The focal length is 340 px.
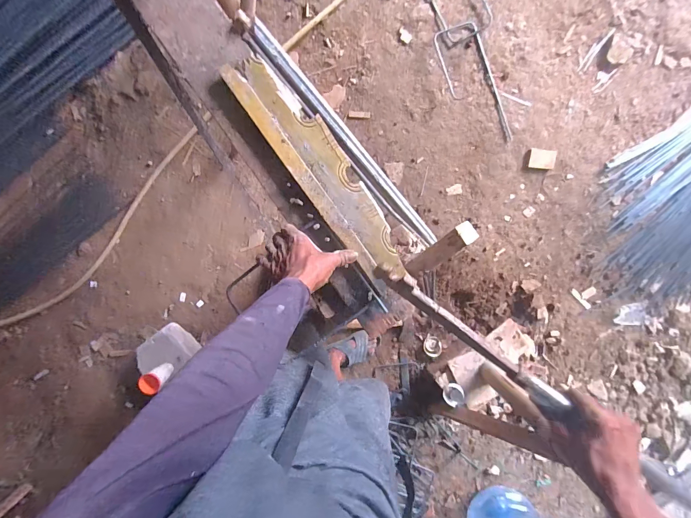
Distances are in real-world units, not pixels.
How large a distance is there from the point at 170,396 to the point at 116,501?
0.295ft

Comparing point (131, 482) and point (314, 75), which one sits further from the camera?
point (314, 75)

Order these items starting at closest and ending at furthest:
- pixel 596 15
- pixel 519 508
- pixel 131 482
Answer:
pixel 131 482 < pixel 596 15 < pixel 519 508

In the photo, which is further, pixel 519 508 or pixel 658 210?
pixel 519 508

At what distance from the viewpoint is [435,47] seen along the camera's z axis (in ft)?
4.09

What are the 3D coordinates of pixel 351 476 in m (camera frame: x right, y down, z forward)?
(0.007, 0.257, 0.401)

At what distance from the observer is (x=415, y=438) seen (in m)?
1.47

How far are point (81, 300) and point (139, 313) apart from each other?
29.6cm

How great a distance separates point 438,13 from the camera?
1.24m

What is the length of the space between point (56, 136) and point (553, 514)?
276.5 centimetres

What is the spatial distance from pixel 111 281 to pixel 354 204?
53.74 inches

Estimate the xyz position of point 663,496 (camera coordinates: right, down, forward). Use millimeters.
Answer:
(1366, 1017, 1448)

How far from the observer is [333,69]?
4.237ft

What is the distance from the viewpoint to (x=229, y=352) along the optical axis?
1.150 feet

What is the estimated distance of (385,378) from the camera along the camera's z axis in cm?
142.7

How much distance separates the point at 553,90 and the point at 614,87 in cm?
25.8

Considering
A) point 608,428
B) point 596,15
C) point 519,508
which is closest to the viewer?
point 608,428

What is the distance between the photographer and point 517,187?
129.0cm

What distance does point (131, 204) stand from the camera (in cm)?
144.0

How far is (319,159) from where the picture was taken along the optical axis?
21.59 inches

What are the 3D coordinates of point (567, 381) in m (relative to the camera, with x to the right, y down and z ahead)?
(0.929, 0.513, 1.413)

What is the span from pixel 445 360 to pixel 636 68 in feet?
4.33

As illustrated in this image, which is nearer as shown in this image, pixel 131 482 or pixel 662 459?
pixel 131 482
